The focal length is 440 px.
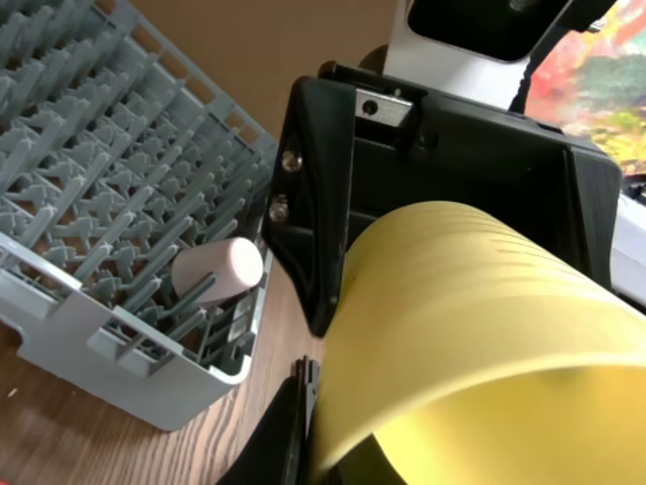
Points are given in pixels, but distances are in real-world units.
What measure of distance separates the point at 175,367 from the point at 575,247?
1.061 feet

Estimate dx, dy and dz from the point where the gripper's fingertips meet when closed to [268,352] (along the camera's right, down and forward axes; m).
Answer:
(-0.072, 0.115, 0.496)

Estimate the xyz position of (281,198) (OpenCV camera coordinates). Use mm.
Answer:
(-15, -16, 164)

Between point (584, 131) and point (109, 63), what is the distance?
2.680 meters

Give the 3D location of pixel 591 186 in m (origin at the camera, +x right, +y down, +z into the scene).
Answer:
(0.087, -0.018, 0.141)

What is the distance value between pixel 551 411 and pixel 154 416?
388 millimetres

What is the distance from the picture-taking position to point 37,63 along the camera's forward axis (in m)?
0.439

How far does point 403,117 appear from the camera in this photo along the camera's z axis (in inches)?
6.46

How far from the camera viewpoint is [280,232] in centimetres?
15.7

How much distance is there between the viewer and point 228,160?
70.7 cm

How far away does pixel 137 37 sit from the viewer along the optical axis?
0.660 meters

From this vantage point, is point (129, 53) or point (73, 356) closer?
point (73, 356)

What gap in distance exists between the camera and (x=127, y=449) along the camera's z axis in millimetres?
384

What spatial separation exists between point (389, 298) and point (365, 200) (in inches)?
4.08

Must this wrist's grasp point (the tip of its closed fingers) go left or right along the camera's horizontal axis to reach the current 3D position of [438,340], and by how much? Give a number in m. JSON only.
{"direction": "right", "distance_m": 0.018}

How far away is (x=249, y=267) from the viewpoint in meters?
0.473

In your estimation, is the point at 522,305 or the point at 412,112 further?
the point at 412,112

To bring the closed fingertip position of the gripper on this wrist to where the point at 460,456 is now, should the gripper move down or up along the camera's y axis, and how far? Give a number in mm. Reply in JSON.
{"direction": "down", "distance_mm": 20}

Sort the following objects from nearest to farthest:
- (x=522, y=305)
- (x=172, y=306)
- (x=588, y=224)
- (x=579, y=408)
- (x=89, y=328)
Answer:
1. (x=522, y=305)
2. (x=579, y=408)
3. (x=588, y=224)
4. (x=89, y=328)
5. (x=172, y=306)

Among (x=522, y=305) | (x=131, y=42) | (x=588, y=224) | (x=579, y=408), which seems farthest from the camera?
(x=131, y=42)

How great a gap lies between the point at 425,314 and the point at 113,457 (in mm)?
402

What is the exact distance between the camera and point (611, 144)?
2.578 m

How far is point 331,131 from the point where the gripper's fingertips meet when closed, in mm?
78

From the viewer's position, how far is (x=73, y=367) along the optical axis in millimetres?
366

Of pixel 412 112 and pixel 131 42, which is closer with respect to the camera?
pixel 412 112

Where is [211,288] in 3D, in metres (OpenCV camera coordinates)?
(-0.117, 0.049, 0.459)

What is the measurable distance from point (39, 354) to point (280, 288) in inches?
14.89
